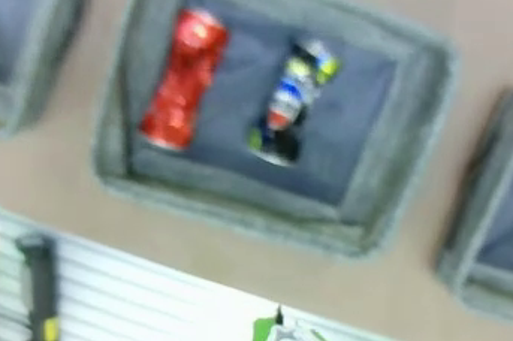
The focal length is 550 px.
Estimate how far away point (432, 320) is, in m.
0.607
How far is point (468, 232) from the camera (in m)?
0.506
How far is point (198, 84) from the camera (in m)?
0.485
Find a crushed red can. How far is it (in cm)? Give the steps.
Location: (199, 42)
Edges: (161, 145), (208, 12)
Size in the image = √((208 - 161)² + (145 - 12)²) = 141 px
Physical size ≈ 12.5 cm
Distance = focal length × physical size / size in the image = 550 × 12.5 / 141 = 48.8 cm
